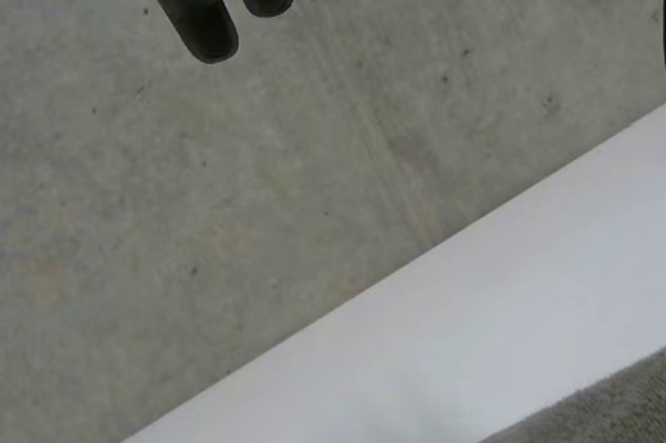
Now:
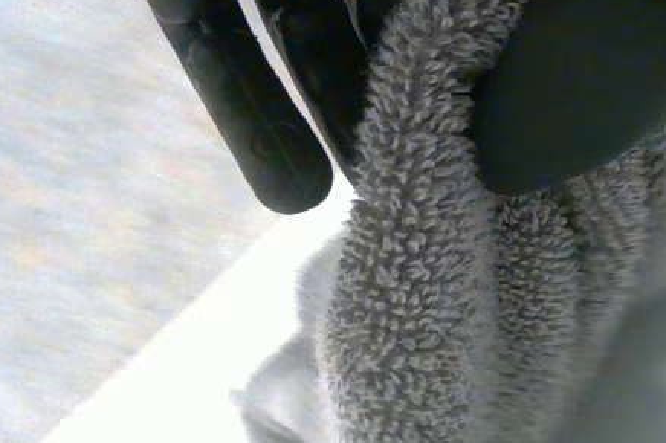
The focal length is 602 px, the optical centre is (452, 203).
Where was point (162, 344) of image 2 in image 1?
[168, 422]
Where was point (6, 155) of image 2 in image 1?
[59, 170]
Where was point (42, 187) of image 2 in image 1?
[86, 213]
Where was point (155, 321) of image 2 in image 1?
[164, 391]
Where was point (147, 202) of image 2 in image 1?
[194, 253]
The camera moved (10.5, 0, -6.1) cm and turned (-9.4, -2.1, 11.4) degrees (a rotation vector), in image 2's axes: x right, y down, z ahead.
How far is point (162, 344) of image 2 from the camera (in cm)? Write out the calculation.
Match in image 1: (168, 422)
Lens distortion: small
Corrected for the turn = (168, 422) rotated by (9.4, 2.1, -11.4) degrees = (244, 359)
Parallax in x = 244 - 162 = 82 px
Pixels from centre = 244 - 452 = -208 px
Depth = (focal length × move right - pixels from centre × move ahead) / parallax = (602 × 10.5 - (-208) × (-6.1)) / 82 = (6321 - 1268.8) / 82 = 5052.2 / 82 = 61.6 cm
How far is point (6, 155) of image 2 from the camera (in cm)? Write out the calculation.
Match in image 1: (59, 170)
Lens distortion: small
Corrected for the turn = (59, 170) rotated by (9.4, 2.1, -11.4) degrees = (77, 148)
Parallax in x = 77 - 6 = 71 px
Pixels from centre = 77 - 452 = -375 px
Depth = (focal length × move right - pixels from centre × move ahead) / parallax = (602 × 10.5 - (-375) × (-6.1)) / 71 = (6321 - 2287.5) / 71 = 4033.5 / 71 = 56.8 cm
